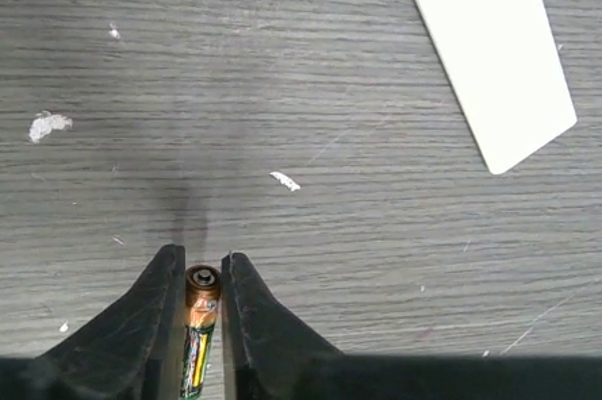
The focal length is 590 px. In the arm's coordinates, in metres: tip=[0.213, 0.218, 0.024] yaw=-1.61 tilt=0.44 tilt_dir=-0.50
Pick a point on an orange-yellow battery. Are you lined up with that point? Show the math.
Orange-yellow battery: pixel (200, 273)
Going straight down, the gripper lands at: (191, 232)
Gap right in the image ≈ 0.000 m
Gap up in the image ≈ -0.003 m
Image right, in the arm's axes = (cos(yaw), sin(yaw)) = (cos(-1.61), sin(-1.61)) = (-0.039, -0.999)
Image up, in the arm's axes = (-sin(yaw), cos(yaw)) = (0.999, -0.039)
Move = gap right × image right + gap up × image up = 0.000 × (-0.039, -0.999) + (-0.003) × (0.999, -0.039) = (-0.003, 0.000) m
Target = tip + move = (0.213, 0.218) + (-0.003, 0.000) = (0.210, 0.218) m
Distance to move = √((-0.003)² + 0.000²) = 0.003 m
Lined up (within 0.02 m)? 0.003 < 0.02, so yes
